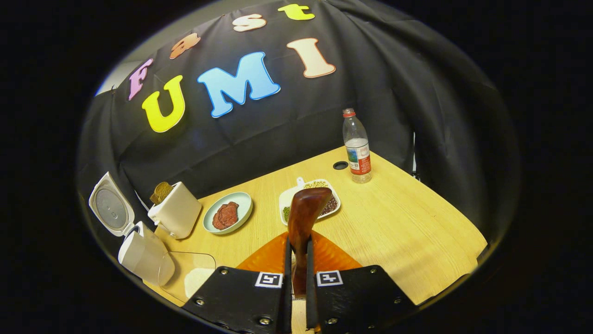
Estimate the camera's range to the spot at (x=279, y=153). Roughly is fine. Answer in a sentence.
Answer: The z-distance from the camera to the spot at (x=279, y=153) is 72 centimeters.
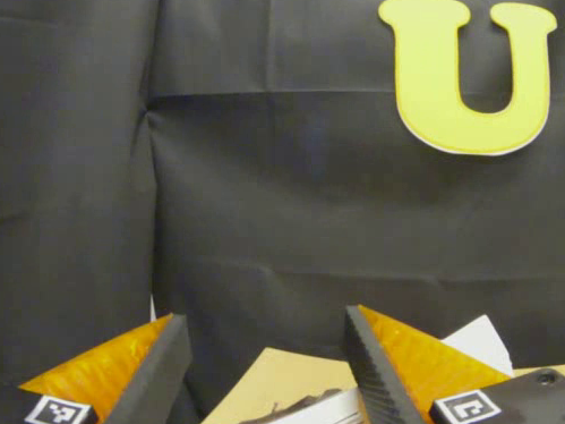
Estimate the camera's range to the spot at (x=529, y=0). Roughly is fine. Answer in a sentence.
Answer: The z-distance from the camera to the spot at (x=529, y=0) is 48 centimeters.
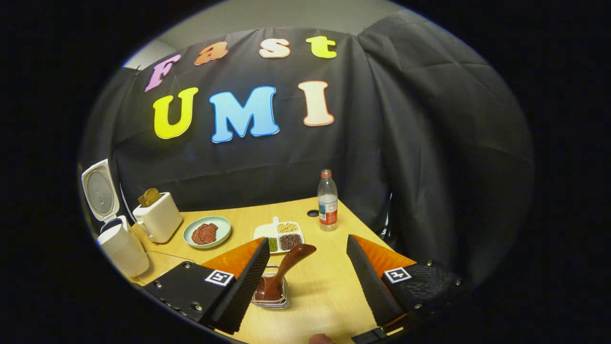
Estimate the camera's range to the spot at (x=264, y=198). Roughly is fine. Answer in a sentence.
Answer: The z-distance from the camera to the spot at (x=264, y=198) is 79 centimeters.
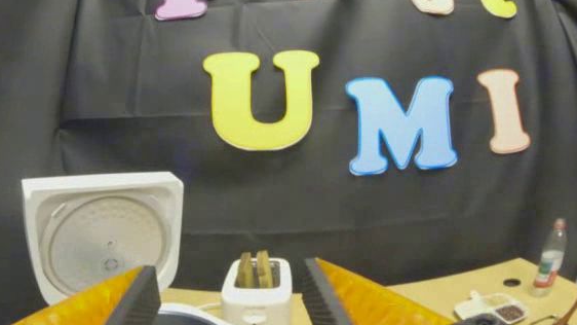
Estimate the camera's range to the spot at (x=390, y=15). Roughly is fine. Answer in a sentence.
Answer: The z-distance from the camera to the spot at (x=390, y=15) is 100 centimeters.
